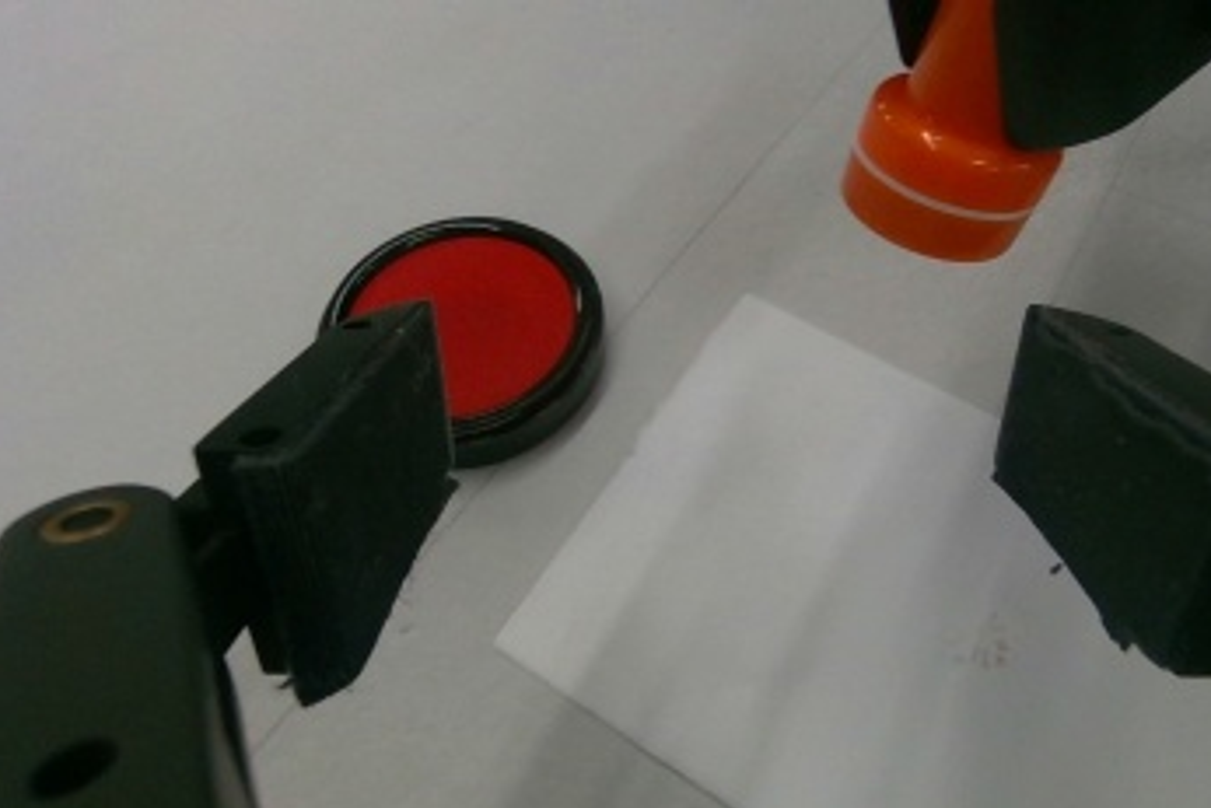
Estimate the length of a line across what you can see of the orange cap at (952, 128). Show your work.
True size ~ 2.4 cm
Edges: (882, 82), (1042, 188)
Size in the image = sqrt((1042 - 882)**2 + (188 - 82)**2) = 192 px
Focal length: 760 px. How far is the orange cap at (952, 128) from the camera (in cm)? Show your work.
Distance from the camera = focal length * true size / size in the image = 760 * 2.4 / 192 = 9.5 cm
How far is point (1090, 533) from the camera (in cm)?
7.8
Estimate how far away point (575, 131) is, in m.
0.237
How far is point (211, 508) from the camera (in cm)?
6.7
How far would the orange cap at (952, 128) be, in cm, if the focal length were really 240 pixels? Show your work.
Distance from the camera = focal length * true size / size in the image = 240 * 2.4 / 192 = 3.0 cm
